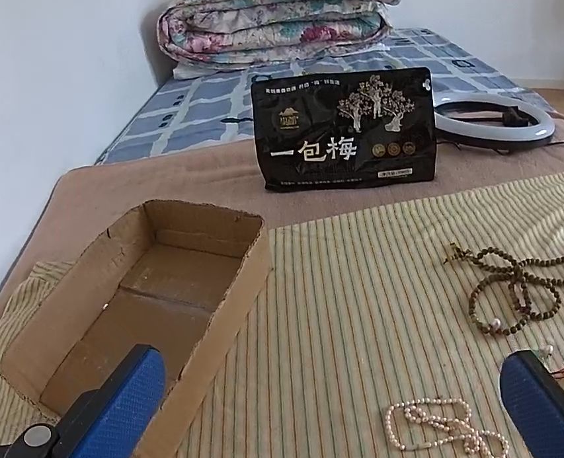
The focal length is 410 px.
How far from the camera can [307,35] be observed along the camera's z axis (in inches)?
45.41

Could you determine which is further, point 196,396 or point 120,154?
point 120,154

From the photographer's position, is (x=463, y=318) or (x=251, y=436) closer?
(x=251, y=436)

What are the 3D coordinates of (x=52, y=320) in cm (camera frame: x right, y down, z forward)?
(-22.6, 8.7, 34.6)

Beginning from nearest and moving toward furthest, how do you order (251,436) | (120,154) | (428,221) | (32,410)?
(251,436), (32,410), (428,221), (120,154)

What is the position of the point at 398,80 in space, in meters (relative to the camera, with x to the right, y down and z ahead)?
(0.145, -0.190, 0.482)

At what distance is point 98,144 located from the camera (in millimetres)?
844

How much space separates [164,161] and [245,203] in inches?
8.93

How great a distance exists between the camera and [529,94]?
0.78 metres

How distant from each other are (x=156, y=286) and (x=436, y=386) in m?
0.29

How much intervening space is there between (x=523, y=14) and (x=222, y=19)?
1.39m

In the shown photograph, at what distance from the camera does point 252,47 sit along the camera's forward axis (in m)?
1.16

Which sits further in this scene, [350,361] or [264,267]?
[264,267]

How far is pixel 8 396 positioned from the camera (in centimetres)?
32.8

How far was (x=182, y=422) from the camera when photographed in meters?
0.28

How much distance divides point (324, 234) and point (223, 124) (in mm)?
444

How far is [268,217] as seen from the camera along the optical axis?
514 millimetres

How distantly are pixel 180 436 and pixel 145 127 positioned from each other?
0.81 metres

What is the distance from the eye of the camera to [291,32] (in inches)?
45.35

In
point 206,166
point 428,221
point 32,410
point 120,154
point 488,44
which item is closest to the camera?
point 32,410

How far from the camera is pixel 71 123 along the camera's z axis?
0.73 metres

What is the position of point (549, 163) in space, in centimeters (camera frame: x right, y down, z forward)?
(40.4, -10.3, 52.2)

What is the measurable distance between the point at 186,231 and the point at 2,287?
318 mm
